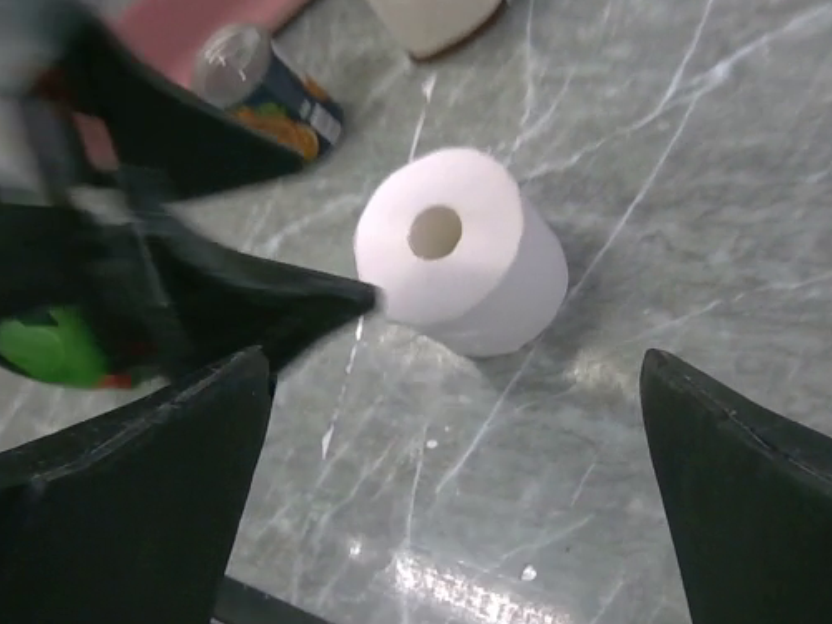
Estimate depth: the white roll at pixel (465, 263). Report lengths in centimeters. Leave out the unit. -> 37.2
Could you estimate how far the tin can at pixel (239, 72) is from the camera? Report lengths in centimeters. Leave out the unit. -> 48.8
